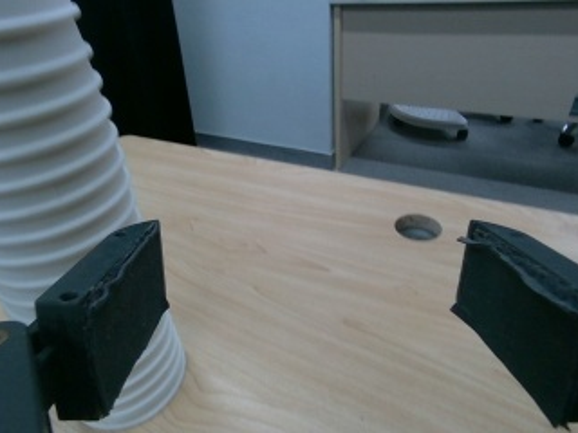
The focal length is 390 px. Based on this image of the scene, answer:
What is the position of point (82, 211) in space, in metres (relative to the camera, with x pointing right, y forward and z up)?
(-0.100, 0.187, 0.002)

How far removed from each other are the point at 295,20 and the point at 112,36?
66.8 cm

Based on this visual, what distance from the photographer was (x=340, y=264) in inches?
15.43

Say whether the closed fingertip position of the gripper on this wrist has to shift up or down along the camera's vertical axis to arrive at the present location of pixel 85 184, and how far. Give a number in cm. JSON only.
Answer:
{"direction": "up", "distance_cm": 2.1}

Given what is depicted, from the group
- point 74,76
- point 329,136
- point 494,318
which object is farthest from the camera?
point 329,136

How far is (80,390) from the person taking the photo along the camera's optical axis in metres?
0.066

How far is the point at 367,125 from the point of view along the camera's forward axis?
6.563 ft

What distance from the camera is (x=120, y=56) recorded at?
4.447 ft

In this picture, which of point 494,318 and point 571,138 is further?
point 571,138

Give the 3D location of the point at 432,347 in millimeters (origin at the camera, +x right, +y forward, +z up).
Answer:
(111, 307, -102)

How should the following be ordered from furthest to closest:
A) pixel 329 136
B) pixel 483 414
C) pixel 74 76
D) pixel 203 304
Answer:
pixel 329 136
pixel 203 304
pixel 483 414
pixel 74 76

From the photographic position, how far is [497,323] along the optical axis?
8.5 cm

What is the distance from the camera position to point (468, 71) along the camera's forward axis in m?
1.336

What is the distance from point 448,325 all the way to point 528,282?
27.3 centimetres

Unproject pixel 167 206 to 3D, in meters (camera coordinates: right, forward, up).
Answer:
(-0.157, 0.502, 0.013)

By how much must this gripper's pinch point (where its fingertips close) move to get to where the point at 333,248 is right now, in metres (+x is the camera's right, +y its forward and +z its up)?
(0.041, 0.301, -0.027)

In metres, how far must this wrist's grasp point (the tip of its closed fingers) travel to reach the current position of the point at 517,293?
0.053

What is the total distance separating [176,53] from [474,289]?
1.578m

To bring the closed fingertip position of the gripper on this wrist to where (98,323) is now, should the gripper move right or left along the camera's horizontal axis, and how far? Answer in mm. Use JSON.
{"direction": "left", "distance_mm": 38}

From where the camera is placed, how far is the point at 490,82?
4.337ft

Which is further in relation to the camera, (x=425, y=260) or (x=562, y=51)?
(x=562, y=51)

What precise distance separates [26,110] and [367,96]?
153.3 cm

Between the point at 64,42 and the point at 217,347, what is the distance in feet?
0.801

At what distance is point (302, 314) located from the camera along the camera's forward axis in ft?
1.125

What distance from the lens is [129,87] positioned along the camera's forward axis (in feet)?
4.611

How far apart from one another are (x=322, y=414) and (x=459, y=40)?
1364mm

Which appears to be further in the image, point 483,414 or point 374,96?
point 374,96
